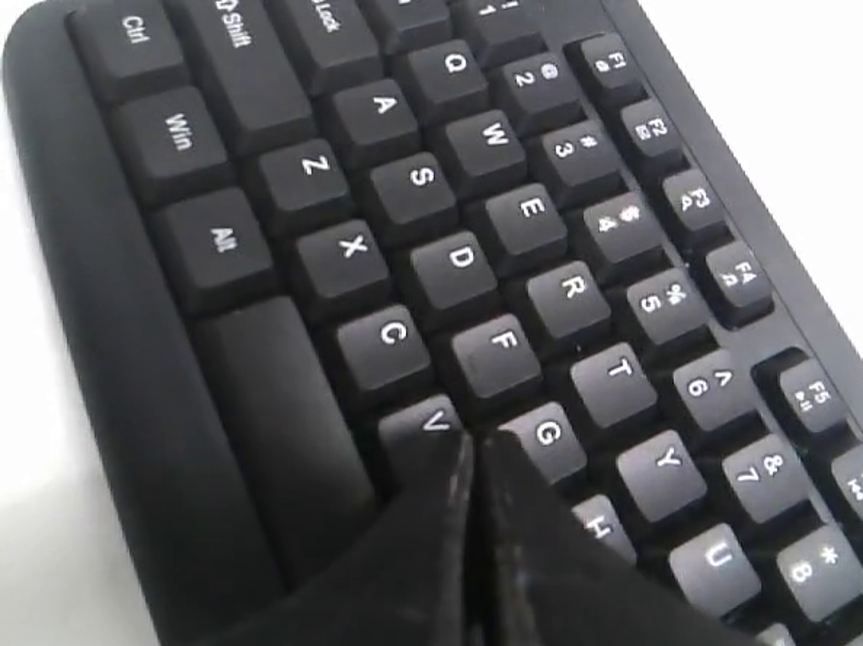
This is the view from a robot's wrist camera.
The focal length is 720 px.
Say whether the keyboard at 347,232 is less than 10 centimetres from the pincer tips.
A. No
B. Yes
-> B.
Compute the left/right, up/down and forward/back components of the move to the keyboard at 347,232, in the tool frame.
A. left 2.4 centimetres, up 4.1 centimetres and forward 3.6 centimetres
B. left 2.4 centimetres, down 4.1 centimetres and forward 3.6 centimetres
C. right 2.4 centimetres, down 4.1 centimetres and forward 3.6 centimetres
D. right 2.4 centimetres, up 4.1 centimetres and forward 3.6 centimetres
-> A.
